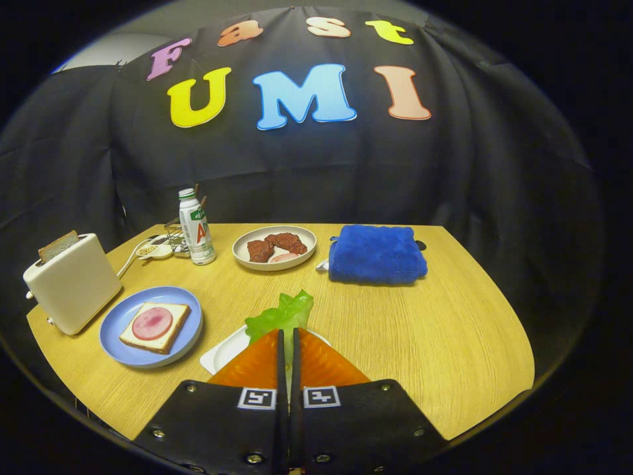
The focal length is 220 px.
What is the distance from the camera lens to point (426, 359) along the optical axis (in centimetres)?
21.8

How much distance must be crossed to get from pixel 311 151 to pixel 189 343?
0.738m

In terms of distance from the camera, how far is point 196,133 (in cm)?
69.2

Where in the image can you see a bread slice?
[57,245]

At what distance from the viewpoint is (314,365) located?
90 mm

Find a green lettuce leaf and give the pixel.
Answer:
[282, 315]

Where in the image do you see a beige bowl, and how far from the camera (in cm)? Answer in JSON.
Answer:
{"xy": [254, 262], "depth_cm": 44.5}

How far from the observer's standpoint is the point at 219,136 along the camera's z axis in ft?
2.307

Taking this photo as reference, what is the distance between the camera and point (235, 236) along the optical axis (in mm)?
653

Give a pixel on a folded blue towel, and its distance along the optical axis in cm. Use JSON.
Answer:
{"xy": [376, 254], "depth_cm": 40.8}

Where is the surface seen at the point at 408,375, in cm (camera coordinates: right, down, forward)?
(12.3, 19.1, 19.7)

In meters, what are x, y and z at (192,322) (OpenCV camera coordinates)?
(-0.197, 0.159, 0.281)

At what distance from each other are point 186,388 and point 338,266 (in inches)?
14.60

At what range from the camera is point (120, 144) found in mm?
653

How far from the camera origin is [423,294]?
36.5cm

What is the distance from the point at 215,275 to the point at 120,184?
0.966 m

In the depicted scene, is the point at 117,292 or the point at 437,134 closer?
the point at 117,292

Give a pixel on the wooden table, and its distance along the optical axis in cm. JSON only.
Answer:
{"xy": [420, 343], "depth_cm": 25.0}

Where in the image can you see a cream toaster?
[73,282]

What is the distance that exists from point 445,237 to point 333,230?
1.194 ft

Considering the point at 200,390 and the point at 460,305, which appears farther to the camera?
the point at 460,305

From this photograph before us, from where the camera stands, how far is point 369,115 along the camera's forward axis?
0.654 meters

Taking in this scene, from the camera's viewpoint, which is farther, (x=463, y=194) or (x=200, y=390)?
(x=463, y=194)
